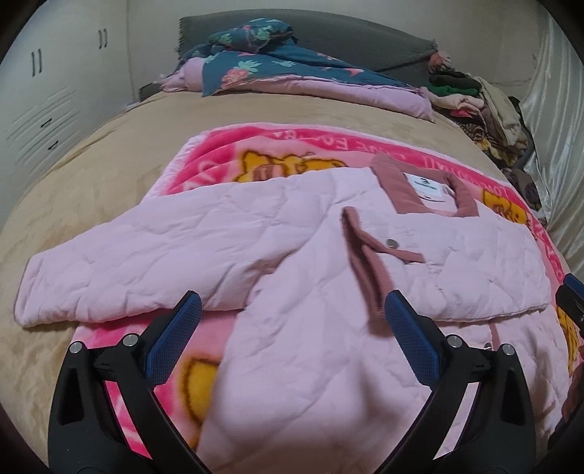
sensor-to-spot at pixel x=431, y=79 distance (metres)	1.245
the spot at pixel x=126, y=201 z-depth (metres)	0.328
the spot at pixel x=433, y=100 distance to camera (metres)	1.256
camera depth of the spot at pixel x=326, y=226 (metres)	0.264
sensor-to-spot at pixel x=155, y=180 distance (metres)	0.372
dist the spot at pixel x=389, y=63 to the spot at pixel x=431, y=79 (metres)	0.377
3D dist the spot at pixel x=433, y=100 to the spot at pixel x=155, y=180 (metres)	1.862
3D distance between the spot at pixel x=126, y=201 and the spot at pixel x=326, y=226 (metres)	0.351
